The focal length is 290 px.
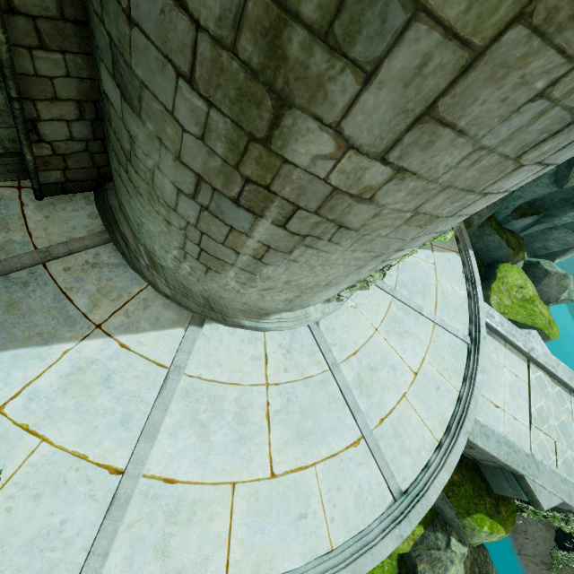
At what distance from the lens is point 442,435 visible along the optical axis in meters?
6.47

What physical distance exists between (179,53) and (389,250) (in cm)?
274

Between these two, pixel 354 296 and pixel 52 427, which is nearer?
pixel 52 427

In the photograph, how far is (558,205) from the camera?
977 cm

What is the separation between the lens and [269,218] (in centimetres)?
289

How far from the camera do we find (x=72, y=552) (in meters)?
3.50

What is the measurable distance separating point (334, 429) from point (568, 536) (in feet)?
46.9

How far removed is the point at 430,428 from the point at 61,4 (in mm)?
8774

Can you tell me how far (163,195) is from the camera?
11.0ft

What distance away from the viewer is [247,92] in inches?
76.6

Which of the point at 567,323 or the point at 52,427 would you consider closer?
the point at 52,427

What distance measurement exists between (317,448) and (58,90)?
6.45 m

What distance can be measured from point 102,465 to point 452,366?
7.61m

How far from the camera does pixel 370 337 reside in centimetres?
659

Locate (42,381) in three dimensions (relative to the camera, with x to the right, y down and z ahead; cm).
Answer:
(-335, 130, 394)

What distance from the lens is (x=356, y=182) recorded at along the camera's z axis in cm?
232

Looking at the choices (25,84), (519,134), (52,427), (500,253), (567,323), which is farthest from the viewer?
(567,323)

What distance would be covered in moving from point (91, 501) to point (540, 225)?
14.5 m

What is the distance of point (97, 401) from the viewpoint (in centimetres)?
411

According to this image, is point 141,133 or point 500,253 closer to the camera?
point 141,133

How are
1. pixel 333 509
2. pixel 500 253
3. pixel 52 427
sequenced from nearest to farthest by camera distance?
pixel 52 427 → pixel 333 509 → pixel 500 253

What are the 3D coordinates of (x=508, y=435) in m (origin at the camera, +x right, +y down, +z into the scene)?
(5.75, 3.86, 7.46)

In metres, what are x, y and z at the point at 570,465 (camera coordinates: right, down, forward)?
(7.91, 4.99, 8.00)
